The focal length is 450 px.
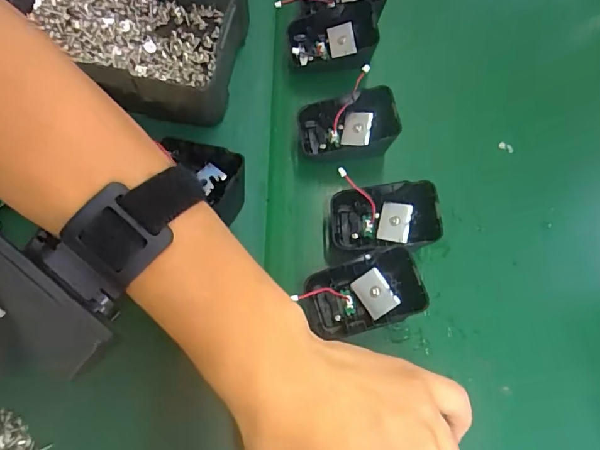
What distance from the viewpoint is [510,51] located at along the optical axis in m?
0.86

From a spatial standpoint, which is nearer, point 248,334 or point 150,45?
point 248,334

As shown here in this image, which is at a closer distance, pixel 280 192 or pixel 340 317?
pixel 340 317

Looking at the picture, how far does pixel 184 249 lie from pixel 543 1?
0.86 meters

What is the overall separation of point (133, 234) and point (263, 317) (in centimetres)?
6.7

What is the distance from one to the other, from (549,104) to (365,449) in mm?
962

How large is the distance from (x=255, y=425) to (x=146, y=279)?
0.08 meters

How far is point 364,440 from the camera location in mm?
184

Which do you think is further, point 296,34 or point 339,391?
point 296,34

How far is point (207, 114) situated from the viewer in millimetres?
313

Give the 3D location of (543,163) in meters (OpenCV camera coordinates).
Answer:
(0.551, -0.140, 1.009)

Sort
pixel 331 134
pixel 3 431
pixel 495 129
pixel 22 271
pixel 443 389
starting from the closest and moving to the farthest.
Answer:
pixel 22 271 < pixel 443 389 < pixel 3 431 < pixel 331 134 < pixel 495 129

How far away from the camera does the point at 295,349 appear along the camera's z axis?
0.670ft

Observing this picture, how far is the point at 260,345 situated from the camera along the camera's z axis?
0.641 feet

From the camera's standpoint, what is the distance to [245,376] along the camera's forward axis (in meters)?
0.19

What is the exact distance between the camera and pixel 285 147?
0.34 metres

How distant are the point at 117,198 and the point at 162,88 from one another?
13.7 cm

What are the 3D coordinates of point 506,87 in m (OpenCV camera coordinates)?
(0.426, -0.285, 0.917)

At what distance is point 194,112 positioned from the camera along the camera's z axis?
1.023 feet

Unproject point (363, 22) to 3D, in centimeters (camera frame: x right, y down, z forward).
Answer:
(4.9, -15.6, 34.4)

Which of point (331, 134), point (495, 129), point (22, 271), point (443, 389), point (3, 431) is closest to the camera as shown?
point (22, 271)

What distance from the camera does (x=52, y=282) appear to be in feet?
0.64

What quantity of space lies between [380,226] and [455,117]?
755 mm
